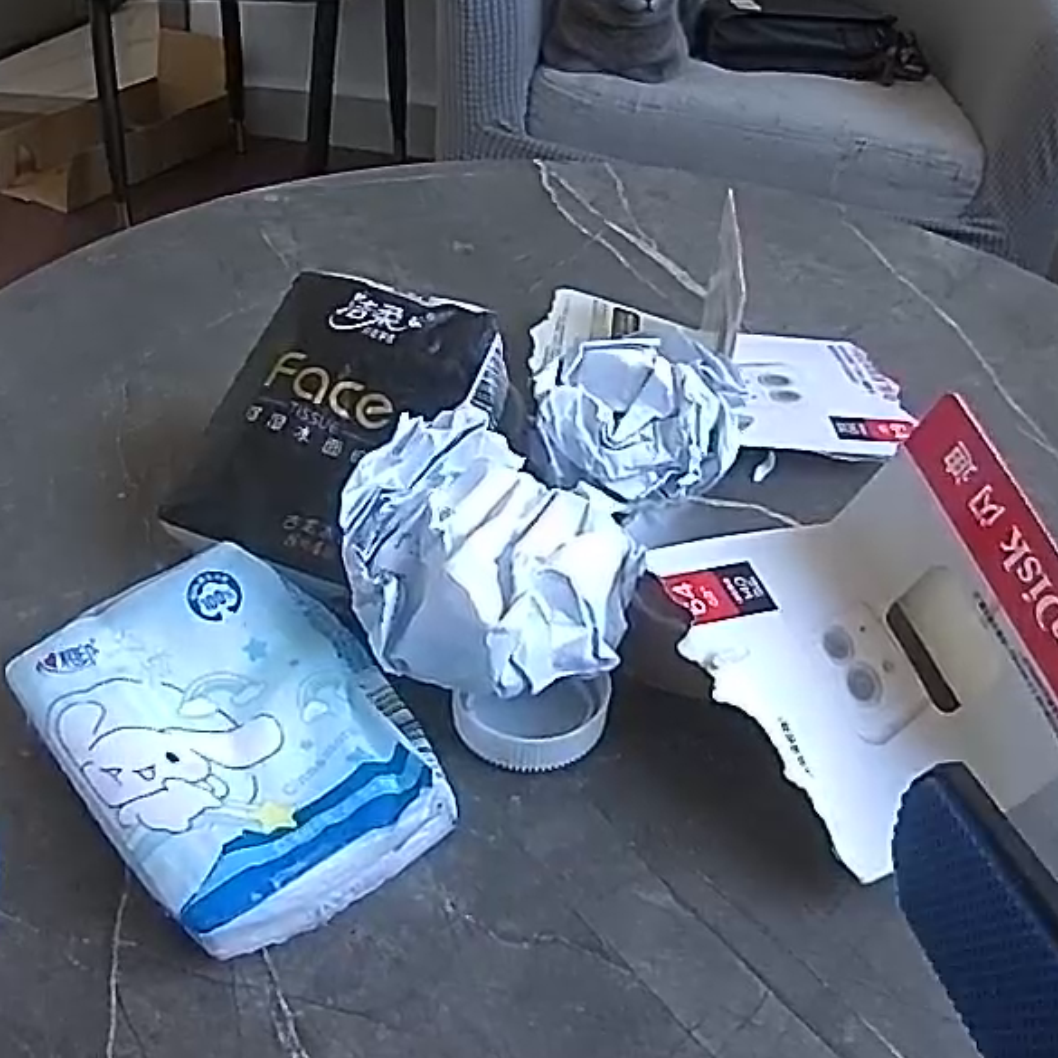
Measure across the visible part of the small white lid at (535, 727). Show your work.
Physical span ~ 2.8 cm
Opposite edges: (458, 737), (607, 719)
Span in the image = sqrt((607 - 458)**2 + (737 - 719)**2) = 150 px
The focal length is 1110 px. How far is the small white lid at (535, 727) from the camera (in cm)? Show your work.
Distance from the camera = focal length * physical span / span in the image = 1110 * 2.8 / 150 = 20.7 cm
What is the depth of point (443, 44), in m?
1.094
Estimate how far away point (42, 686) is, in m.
0.194
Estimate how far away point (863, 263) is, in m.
0.397
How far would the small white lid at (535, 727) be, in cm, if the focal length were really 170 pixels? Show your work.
Distance from the camera = focal length * physical span / span in the image = 170 * 2.8 / 150 = 3.2 cm
